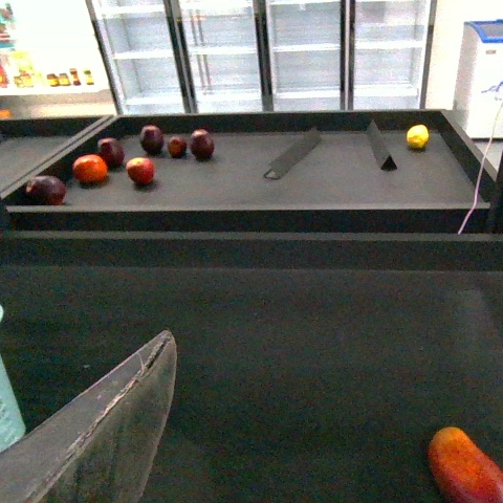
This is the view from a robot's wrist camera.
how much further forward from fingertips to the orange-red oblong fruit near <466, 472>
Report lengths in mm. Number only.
186
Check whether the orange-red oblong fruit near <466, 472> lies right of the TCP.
Yes
